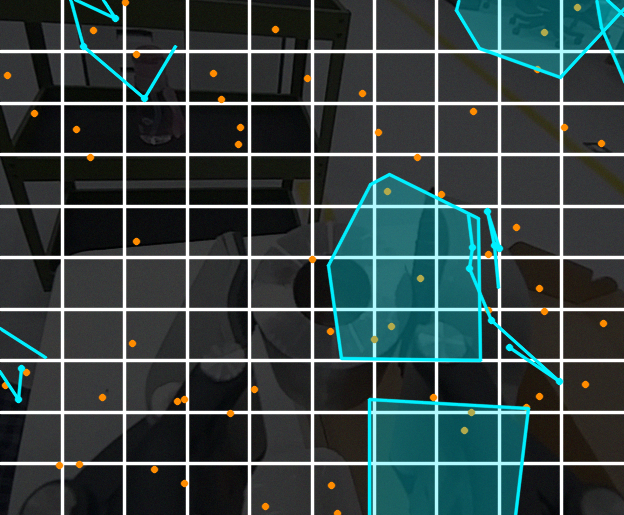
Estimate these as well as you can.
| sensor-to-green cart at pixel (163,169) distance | 40.4 inches |
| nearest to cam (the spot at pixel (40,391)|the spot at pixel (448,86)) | the spot at pixel (40,391) |
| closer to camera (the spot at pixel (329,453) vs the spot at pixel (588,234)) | the spot at pixel (329,453) |
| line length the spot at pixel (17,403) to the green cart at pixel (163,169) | 20.4 inches |
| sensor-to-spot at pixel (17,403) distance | 27.1 inches |
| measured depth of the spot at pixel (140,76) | 42.6 inches |
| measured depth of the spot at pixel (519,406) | 18.4 inches |
